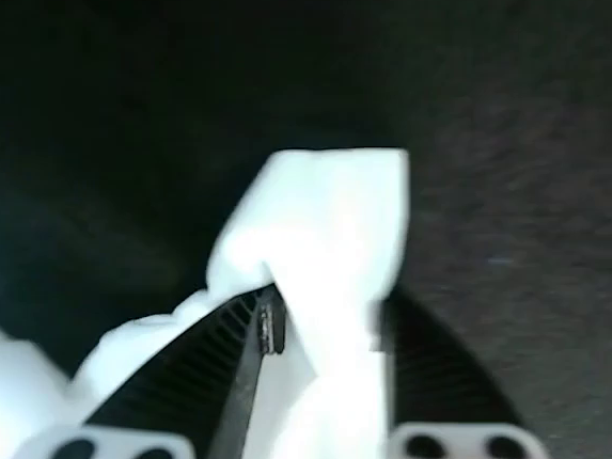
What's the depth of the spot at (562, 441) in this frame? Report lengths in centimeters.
17.6 cm
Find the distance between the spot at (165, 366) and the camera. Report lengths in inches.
3.9 in
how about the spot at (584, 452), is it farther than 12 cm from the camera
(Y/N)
Y
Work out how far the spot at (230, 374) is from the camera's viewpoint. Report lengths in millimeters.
97 mm
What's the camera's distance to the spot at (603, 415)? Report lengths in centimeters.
16.5 cm
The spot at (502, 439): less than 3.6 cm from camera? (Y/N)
N
